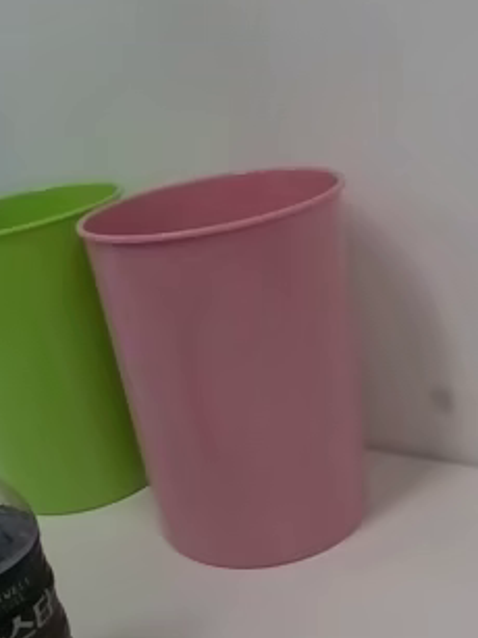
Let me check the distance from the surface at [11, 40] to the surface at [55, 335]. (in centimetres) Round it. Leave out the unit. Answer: 28
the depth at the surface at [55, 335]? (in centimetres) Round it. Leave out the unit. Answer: 57
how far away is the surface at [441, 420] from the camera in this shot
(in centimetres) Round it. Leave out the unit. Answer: 60
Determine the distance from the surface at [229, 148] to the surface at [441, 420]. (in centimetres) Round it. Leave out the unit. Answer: 25
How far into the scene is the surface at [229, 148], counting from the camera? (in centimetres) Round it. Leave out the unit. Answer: 61
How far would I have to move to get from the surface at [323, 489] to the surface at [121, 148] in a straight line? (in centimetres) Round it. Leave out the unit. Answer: 32
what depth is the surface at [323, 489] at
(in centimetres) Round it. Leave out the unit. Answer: 51
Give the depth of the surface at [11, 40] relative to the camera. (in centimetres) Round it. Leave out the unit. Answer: 69
